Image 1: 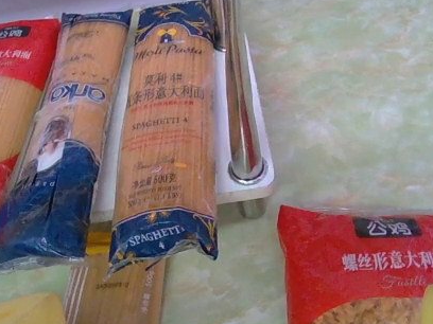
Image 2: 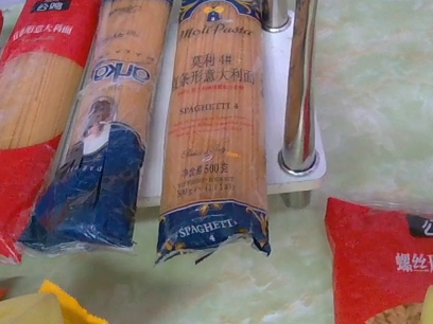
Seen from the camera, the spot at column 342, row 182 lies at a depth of 372mm.
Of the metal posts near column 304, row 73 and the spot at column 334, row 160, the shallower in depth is the metal posts near column 304, row 73.
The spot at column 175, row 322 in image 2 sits 333mm from the camera.
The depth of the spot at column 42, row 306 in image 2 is 88mm.
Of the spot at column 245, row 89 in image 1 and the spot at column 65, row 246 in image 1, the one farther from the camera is the spot at column 65, row 246 in image 1.
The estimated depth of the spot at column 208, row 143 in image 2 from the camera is 300mm.
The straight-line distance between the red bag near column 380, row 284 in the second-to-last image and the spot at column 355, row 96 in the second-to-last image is 225mm.
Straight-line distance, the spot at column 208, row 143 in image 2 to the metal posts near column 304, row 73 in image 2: 104mm.
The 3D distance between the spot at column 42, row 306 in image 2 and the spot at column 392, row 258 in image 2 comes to 261mm.
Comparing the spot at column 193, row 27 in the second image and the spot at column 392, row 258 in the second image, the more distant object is the spot at column 193, row 27 in the second image.
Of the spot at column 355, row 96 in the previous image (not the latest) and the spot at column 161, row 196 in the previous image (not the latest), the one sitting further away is the spot at column 355, row 96 in the previous image (not the latest).
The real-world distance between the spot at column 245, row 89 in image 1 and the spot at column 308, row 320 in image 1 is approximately 165mm.
